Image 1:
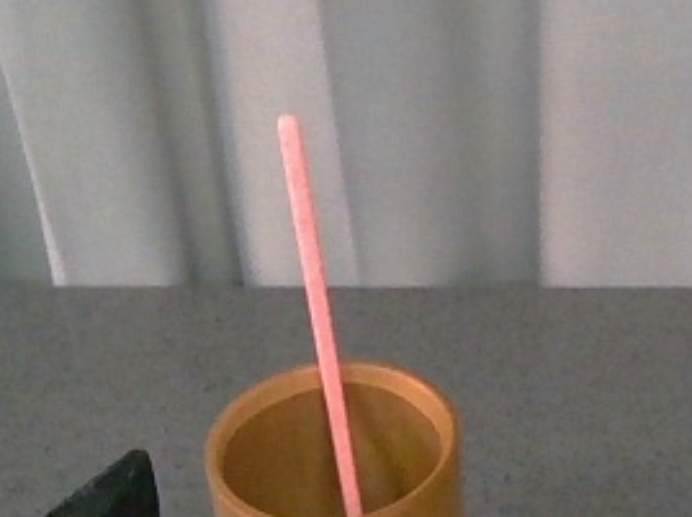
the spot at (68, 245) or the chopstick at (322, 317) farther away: The spot at (68, 245)
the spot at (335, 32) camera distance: 22.0 inches
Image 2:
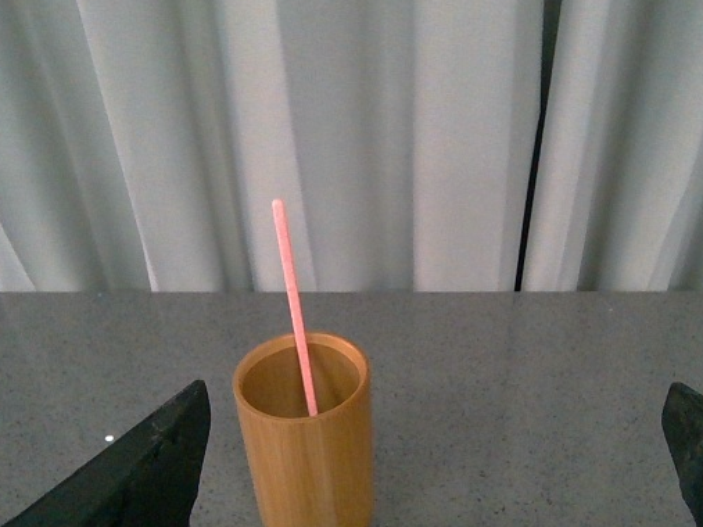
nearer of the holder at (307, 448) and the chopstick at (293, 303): The holder
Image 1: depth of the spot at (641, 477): 19.1 inches
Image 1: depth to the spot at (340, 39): 22.2 inches
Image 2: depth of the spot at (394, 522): 15.0 inches
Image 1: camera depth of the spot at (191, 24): 24.6 inches
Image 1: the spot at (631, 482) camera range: 19.0 inches
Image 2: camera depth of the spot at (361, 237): 25.1 inches
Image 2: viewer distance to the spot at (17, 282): 26.7 inches
